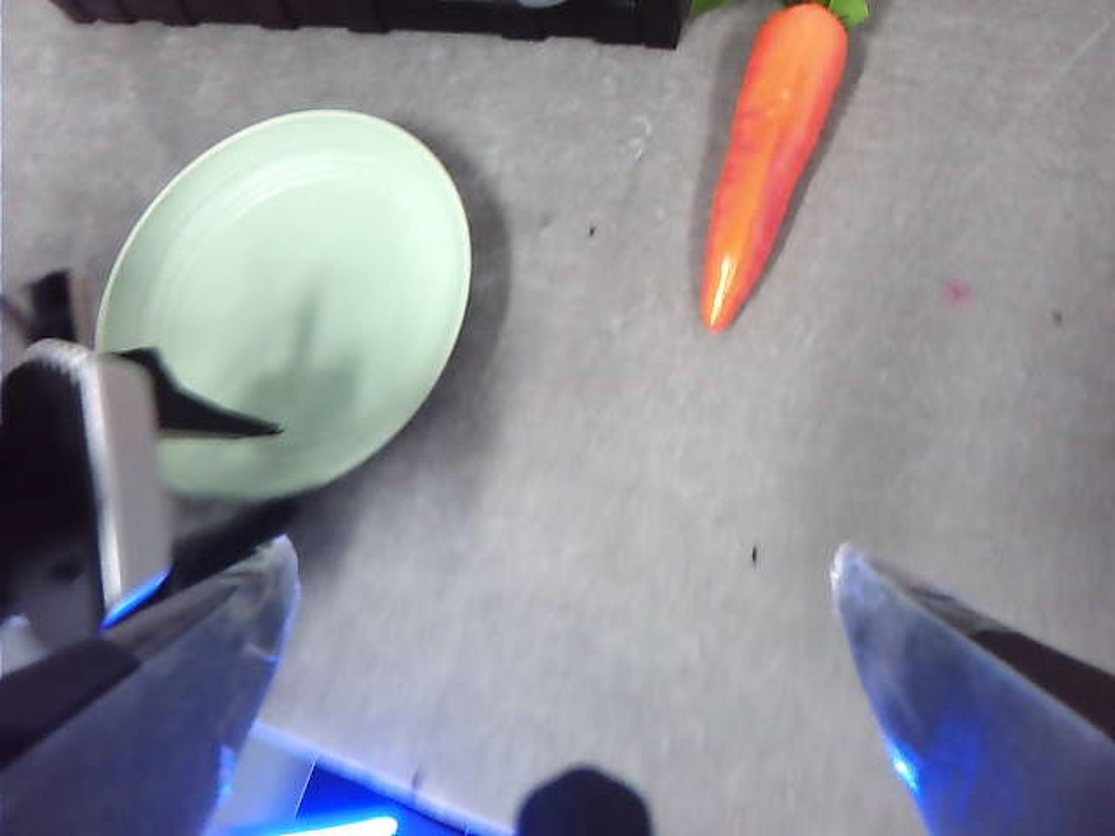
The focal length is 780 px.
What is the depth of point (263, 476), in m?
0.376
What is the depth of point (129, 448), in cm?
22.4
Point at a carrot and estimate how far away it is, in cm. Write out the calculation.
Position in the image: (767, 148)
Endpoints: (729, 142), (804, 171)
Apparent size = sqrt((804 - 729)**2 + (171 - 142)**2) = 80 px
Actual size ~ 3.4 cm
Depth = focal length * actual size / apparent size = 780 * 3.4 / 80 = 33.1 cm
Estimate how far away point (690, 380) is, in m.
0.339
